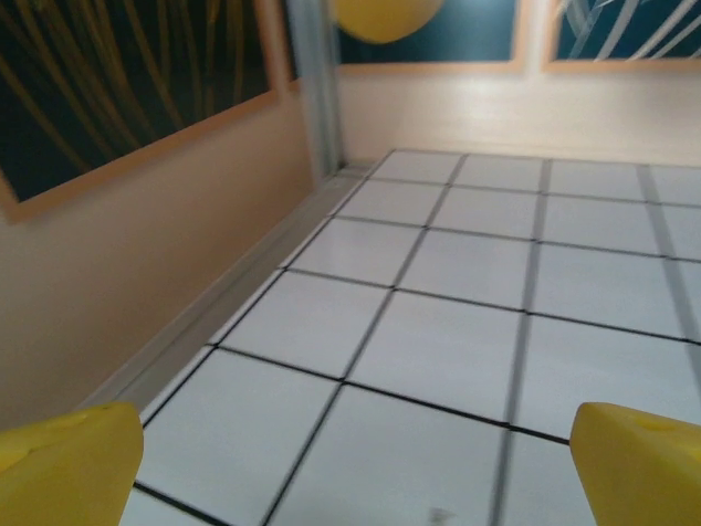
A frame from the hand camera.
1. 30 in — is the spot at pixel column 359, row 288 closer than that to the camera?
yep
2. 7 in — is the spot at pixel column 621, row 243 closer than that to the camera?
nope
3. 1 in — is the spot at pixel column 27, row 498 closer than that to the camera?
nope
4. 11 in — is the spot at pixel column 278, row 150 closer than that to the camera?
nope
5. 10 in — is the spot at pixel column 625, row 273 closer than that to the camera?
nope
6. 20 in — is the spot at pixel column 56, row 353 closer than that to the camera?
yep
